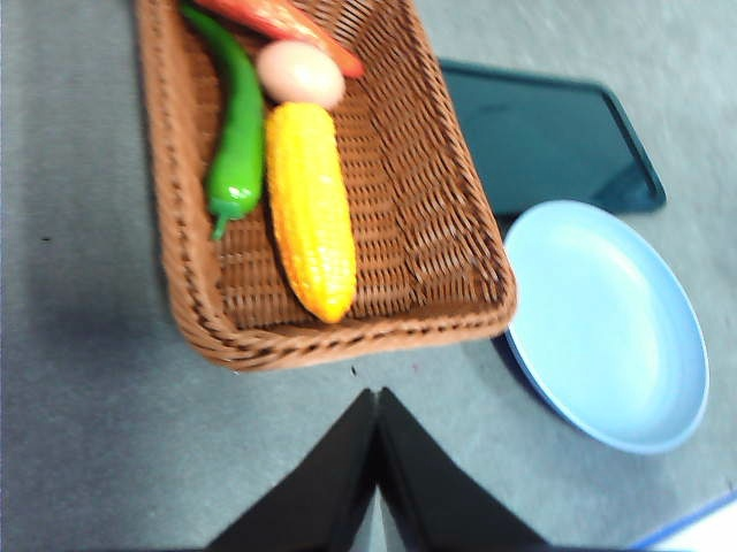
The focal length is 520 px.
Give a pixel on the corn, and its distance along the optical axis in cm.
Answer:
(309,207), 29.0 cm

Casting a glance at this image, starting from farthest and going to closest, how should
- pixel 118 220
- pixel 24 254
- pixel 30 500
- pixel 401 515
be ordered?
pixel 118 220 → pixel 24 254 → pixel 30 500 → pixel 401 515

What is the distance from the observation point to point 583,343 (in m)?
0.409

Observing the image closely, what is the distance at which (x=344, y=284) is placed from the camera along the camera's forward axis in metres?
0.290

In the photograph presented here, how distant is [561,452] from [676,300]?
7.53 inches

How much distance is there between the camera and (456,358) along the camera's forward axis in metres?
0.355

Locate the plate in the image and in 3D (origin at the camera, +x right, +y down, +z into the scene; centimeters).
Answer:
[605, 323], at (18.6, 3.8, 42.9)

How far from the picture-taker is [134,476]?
0.249 m

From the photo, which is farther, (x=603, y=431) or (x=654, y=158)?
(x=654, y=158)

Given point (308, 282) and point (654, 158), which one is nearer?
point (308, 282)

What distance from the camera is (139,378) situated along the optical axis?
268mm

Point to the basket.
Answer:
[438, 231]

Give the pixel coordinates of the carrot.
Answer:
(278, 17)

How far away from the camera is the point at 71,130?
0.309 meters

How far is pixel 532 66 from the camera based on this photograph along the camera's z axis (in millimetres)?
552

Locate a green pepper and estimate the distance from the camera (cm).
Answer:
(238, 131), 30.6 cm

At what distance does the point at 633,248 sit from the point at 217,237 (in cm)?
35.7

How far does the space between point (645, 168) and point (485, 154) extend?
0.685 ft

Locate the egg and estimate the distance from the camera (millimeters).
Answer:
(302, 74), 341 millimeters

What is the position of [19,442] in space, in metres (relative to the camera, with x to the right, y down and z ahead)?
(-0.162, 0.075, 0.236)

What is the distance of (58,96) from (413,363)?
272 millimetres

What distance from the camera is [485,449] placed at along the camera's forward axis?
0.334 m

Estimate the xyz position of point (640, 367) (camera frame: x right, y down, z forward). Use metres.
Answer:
(0.212, 0.073, 0.424)
